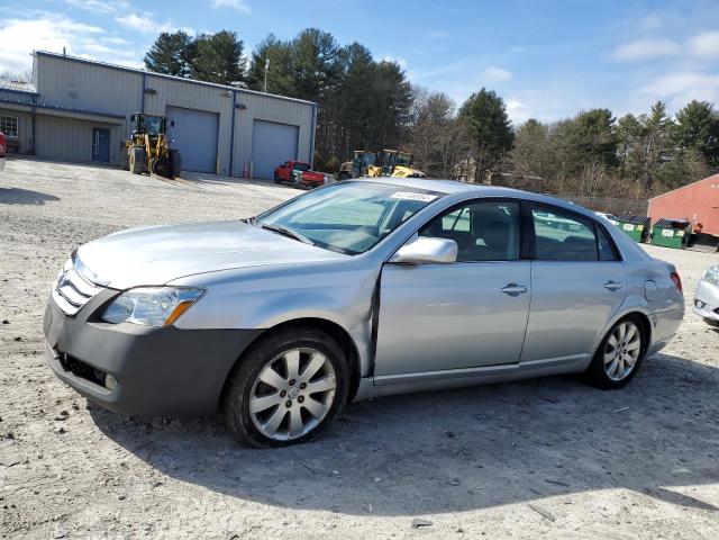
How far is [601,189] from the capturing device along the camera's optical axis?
5934 cm

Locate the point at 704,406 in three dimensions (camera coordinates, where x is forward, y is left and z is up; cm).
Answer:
(514, -290, -114)

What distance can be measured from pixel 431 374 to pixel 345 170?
133 feet

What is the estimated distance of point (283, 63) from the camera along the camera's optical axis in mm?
59844

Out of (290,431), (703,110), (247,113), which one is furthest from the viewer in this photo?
(703,110)

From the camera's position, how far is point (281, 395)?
136 inches

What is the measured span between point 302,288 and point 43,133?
3582 cm

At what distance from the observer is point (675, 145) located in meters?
61.7

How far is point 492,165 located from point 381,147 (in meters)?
12.2

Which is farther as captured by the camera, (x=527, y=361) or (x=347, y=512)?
(x=527, y=361)

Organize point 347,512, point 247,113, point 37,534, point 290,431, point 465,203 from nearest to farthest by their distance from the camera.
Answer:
point 37,534, point 347,512, point 290,431, point 465,203, point 247,113

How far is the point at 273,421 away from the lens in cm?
346

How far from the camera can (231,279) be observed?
10.6 feet

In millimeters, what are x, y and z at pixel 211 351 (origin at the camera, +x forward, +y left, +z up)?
(3176, 765, -422)

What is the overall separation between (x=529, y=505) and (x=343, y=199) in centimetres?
252

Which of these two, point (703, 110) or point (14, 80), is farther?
point (703, 110)

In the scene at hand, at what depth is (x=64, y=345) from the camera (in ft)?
10.7

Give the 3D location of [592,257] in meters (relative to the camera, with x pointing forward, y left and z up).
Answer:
(4.95, -1.88, 0.10)

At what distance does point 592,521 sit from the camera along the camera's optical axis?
317 cm

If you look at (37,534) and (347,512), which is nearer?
(37,534)

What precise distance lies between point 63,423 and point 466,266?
8.64ft

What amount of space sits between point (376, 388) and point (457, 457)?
64cm

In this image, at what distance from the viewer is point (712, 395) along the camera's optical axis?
5445 mm
